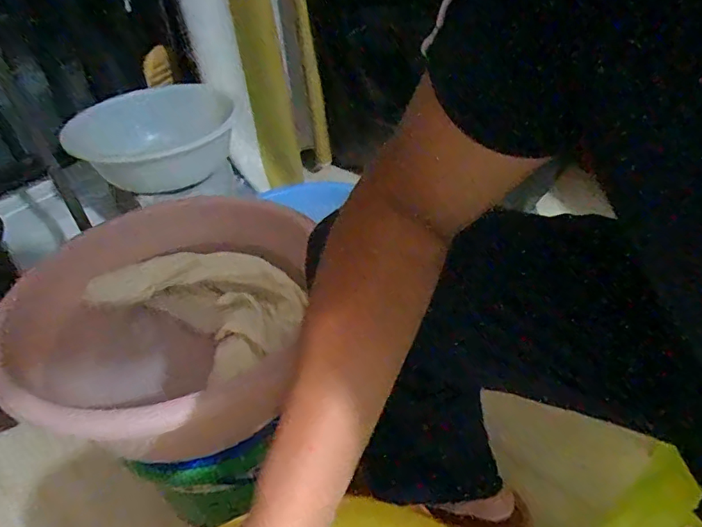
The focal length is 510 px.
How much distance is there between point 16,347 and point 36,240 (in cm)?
80.2

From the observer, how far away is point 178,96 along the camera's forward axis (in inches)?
45.71

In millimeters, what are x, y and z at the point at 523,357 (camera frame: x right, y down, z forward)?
(147, 80, 437)

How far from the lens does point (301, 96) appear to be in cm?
124.3

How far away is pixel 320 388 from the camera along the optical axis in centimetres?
27.2

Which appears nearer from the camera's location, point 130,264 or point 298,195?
point 130,264

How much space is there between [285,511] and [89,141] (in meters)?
1.012

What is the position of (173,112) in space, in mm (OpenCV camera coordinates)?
(-403, -341, 1156)

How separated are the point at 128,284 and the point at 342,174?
0.906m

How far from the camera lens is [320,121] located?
4.425 feet

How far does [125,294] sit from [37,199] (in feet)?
2.535

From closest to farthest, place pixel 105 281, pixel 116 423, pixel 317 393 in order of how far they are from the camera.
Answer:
pixel 317 393, pixel 116 423, pixel 105 281

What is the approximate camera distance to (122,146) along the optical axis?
1089 millimetres

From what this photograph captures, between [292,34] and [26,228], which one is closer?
[292,34]

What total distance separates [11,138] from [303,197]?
1.955 ft

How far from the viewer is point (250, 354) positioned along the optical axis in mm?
549

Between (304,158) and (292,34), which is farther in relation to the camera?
(304,158)

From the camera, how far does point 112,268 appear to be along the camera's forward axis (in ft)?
2.159

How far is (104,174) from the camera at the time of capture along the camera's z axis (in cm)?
91.2

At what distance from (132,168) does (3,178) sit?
1.540 feet

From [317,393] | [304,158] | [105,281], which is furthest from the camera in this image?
[304,158]

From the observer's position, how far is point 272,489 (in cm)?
25.0

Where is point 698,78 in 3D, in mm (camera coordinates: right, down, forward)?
(226, -120, 331)
